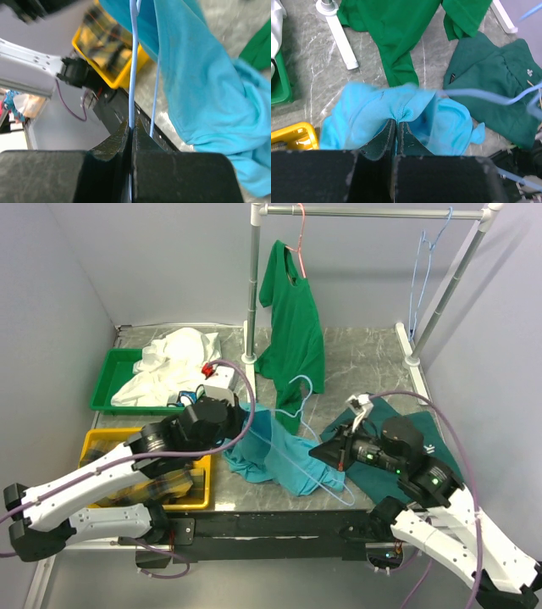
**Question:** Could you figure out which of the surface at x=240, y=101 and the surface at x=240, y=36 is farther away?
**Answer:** The surface at x=240, y=36.

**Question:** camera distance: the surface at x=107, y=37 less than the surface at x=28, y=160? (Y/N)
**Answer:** N.

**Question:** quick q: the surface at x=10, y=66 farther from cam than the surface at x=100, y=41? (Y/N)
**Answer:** Y.

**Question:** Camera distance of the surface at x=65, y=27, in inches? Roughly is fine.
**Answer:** 28 in.

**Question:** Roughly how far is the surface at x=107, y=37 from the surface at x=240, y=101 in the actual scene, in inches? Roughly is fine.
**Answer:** 17 in.

